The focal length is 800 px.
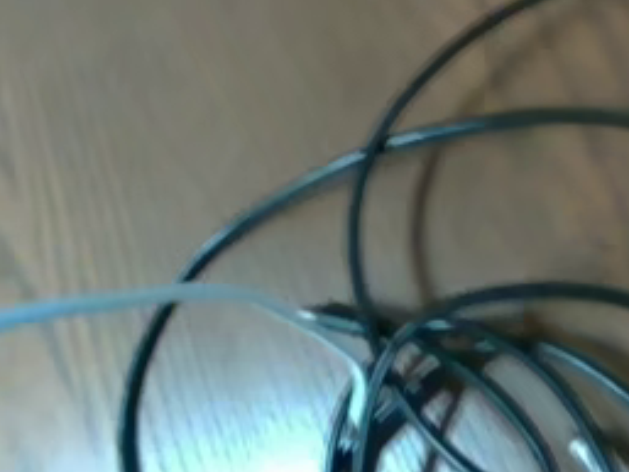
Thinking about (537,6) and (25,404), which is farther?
(25,404)

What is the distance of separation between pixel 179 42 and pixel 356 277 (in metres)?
0.13

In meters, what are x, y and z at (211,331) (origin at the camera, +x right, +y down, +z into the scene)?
(-0.036, 0.033, 0.276)

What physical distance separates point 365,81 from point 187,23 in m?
0.09

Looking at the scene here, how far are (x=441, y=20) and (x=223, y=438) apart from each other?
0.16m

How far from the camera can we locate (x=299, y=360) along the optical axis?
25.7 cm

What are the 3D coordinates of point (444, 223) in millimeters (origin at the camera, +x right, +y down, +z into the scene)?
(40, -4, 245)

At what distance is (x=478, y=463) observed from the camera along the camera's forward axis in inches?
8.72

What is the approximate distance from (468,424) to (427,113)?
99 millimetres

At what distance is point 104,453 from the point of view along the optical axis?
28.5cm

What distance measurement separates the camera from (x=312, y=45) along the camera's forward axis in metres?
0.29

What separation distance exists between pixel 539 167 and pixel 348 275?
0.07m

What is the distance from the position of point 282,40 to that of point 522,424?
0.527ft

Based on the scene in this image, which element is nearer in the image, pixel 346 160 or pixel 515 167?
pixel 515 167

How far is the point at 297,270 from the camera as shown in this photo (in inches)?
10.45

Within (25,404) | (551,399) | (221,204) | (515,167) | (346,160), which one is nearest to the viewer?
(551,399)

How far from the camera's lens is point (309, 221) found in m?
0.27

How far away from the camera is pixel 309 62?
0.28 m

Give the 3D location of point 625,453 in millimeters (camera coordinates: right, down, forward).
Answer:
(82, 57, 205)

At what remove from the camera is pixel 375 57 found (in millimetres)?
272

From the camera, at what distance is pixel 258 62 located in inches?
11.64

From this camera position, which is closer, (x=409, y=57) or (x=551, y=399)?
(x=551, y=399)

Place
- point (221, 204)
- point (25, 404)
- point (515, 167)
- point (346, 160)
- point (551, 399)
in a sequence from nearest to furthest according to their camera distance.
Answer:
point (551, 399) → point (515, 167) → point (346, 160) → point (221, 204) → point (25, 404)
